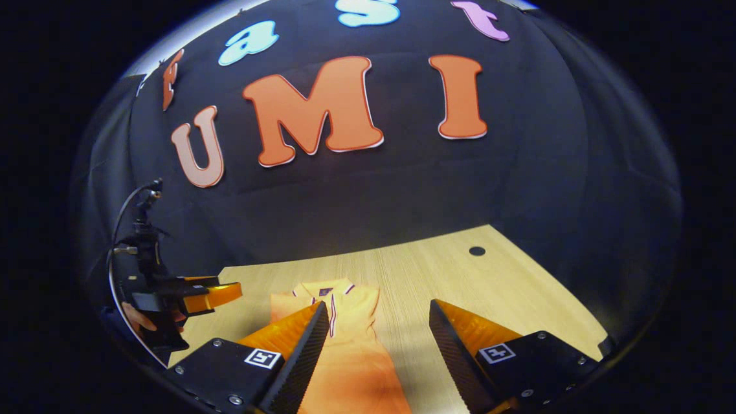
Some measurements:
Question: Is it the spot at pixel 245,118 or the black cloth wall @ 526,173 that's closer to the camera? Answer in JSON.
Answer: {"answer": "spot at pixel 245,118"}

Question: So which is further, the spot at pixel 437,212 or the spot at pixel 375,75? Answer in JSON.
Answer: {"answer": "spot at pixel 437,212"}

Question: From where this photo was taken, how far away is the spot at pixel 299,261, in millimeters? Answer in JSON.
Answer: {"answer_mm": 699}

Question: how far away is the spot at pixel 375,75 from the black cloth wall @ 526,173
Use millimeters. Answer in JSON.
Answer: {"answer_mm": 644}

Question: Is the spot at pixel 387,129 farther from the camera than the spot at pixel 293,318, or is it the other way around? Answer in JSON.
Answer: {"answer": "spot at pixel 387,129"}

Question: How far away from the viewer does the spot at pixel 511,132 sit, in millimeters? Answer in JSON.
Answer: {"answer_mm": 535}

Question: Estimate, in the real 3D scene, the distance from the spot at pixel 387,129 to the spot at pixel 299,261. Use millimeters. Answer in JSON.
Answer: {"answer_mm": 578}

